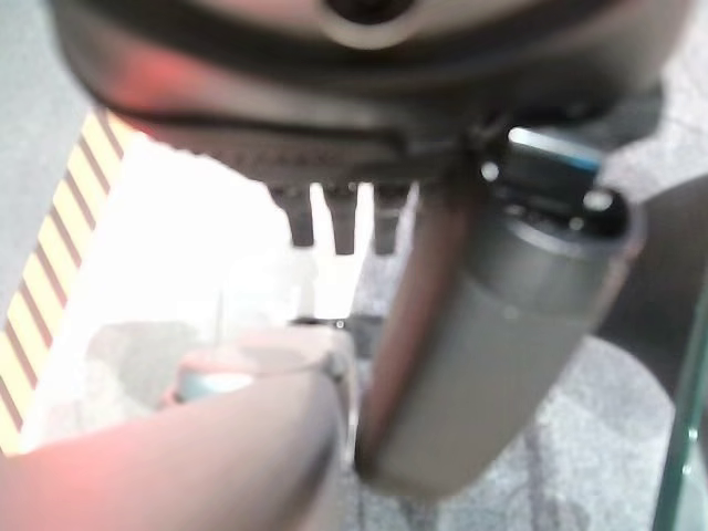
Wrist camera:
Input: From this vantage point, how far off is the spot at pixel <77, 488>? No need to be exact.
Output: About 6 cm.
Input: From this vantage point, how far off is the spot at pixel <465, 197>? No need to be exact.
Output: About 5 cm.
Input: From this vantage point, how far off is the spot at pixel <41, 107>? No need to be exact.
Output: About 47 cm.
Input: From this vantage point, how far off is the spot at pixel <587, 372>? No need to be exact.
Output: About 52 cm.
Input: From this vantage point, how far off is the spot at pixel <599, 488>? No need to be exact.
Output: About 50 cm.
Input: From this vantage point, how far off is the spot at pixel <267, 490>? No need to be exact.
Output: About 9 cm.
